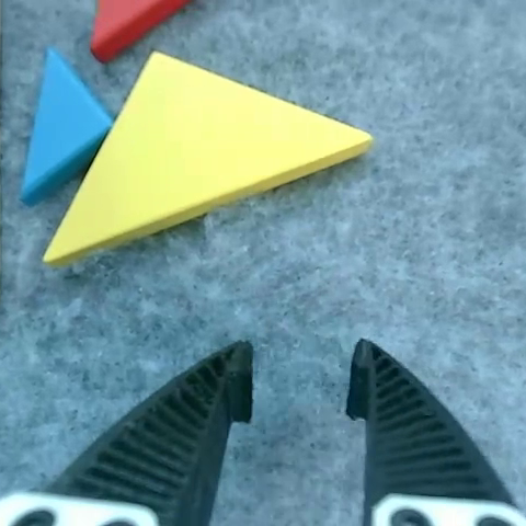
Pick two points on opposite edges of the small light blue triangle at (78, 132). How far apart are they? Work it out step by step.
Real size ≈ 2.0 cm
Opposite edges: (34, 124), (104, 138)
Apparent size = √((104 − 34)² + (138 − 124)²) = 71 px
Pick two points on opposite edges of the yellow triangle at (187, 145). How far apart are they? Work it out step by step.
Real size ≈ 4.9 cm
Opposite edges: (152, 53), (212, 210)
Apparent size = √((212 − 152)² + (210 − 53)²) = 168 px
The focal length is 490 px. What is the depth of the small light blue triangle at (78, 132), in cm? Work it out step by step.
Distance = focal length × real size / apparent size = 490 × 2.0 / 71 = 13.8 cm
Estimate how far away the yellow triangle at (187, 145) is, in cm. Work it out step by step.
Distance = focal length × real size / apparent size = 490 × 4.9 / 168 = 14.3 cm
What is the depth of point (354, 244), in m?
0.136
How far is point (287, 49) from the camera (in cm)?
14.6
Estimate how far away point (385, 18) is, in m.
0.145
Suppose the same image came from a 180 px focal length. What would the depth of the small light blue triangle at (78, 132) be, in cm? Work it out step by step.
Distance = focal length × real size / apparent size = 180 × 2.0 / 71 = 5.1 cm
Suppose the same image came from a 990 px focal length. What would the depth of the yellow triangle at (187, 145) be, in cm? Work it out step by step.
Distance = focal length × real size / apparent size = 990 × 4.9 / 168 = 28.9 cm
